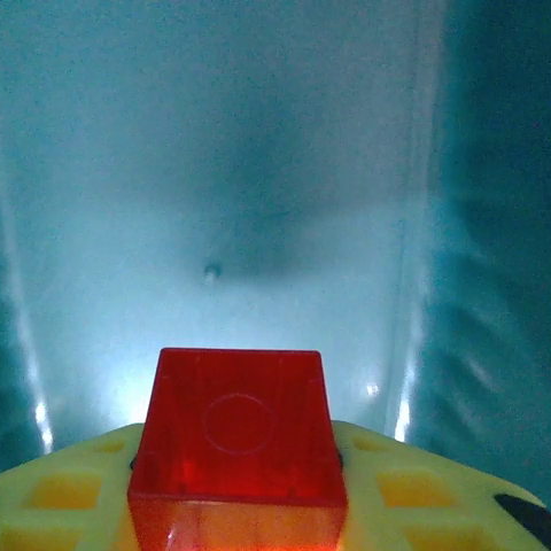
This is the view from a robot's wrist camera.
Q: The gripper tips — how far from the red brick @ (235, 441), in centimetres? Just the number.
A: 1.8
